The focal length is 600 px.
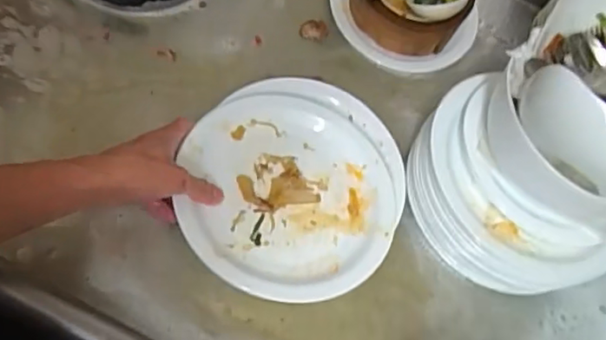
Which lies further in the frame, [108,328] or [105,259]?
[105,259]

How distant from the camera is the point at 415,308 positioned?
0.623 meters

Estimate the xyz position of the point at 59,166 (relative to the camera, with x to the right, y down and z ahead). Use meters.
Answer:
(-0.195, -0.002, 0.480)

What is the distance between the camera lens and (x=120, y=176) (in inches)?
19.88

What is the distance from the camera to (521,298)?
64.7cm

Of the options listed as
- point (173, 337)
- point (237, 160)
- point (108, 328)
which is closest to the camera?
point (108, 328)

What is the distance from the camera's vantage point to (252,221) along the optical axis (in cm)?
60.0

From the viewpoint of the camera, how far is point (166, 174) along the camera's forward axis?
538mm

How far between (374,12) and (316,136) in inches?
6.99

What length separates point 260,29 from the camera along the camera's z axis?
0.730 metres

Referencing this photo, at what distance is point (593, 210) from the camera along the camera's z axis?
58.0cm

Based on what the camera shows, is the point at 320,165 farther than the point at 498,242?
Yes

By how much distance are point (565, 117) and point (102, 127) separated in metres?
0.462

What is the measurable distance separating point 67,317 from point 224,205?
0.580ft

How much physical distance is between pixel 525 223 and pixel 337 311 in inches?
8.12

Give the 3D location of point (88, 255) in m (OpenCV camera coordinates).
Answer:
(-0.206, 0.082, 0.573)

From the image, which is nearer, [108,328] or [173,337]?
[108,328]

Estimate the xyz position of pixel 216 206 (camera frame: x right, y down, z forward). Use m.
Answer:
(-0.086, 0.037, 0.595)

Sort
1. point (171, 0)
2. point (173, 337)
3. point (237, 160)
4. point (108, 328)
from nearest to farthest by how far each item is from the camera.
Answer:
point (108, 328), point (173, 337), point (237, 160), point (171, 0)

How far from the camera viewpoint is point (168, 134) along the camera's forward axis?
0.577 metres

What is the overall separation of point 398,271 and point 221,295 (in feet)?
0.614

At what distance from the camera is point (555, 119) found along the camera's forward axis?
1.581 ft

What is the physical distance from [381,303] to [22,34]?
19.32 inches
